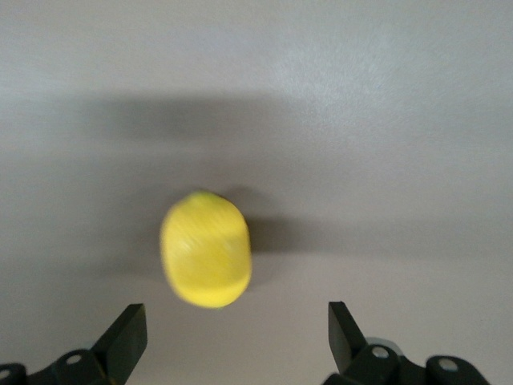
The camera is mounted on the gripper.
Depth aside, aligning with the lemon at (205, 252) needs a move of 2.4 centimeters left and 1.6 centimeters up.
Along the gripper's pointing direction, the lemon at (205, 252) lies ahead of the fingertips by 4.3 centimeters.
